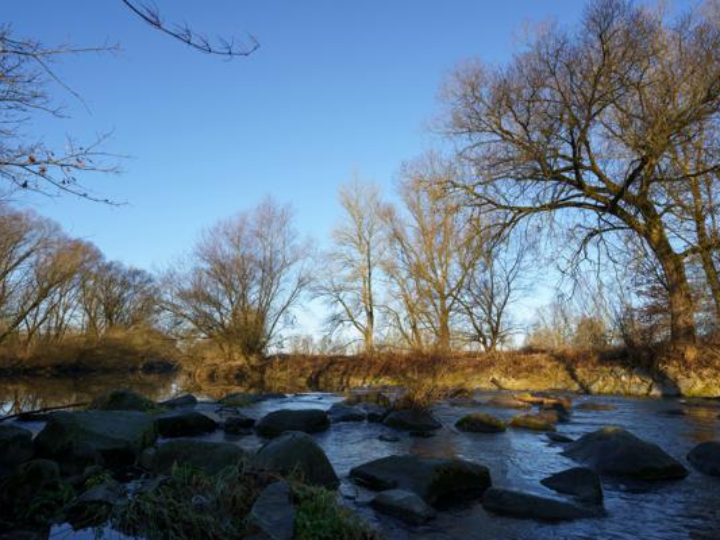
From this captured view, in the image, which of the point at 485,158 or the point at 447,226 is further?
the point at 447,226

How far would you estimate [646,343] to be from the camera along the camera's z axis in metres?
14.4

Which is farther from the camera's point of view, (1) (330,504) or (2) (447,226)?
(2) (447,226)

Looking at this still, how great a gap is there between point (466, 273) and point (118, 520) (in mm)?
15887

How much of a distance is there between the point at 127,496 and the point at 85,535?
20.2 inches

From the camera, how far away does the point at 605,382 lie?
14.8 m

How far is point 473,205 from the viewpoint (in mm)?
15089

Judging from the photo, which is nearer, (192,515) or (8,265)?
(192,515)

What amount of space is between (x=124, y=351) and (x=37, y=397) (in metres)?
18.2

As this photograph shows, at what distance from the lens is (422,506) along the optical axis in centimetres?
389

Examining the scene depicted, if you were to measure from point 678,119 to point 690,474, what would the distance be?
1004 cm

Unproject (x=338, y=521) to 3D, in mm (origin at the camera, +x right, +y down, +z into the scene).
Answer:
(-133, 1561, 3135)

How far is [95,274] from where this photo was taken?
45.2 metres

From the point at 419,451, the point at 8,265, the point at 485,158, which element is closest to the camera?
the point at 419,451

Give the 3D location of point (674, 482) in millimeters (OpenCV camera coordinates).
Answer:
(3039, 2054, 4878)

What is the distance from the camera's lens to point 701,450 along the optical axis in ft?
18.0

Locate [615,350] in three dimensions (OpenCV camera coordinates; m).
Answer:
(7.84, 2.47, 15.51)

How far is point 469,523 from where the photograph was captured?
3.76 meters

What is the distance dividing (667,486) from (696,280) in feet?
39.9

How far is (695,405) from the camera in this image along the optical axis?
11130 millimetres

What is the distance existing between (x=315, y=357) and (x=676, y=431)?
20549mm

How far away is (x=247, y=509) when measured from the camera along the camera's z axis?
3.38m

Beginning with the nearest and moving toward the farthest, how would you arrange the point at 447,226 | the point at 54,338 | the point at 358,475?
the point at 358,475 → the point at 447,226 → the point at 54,338
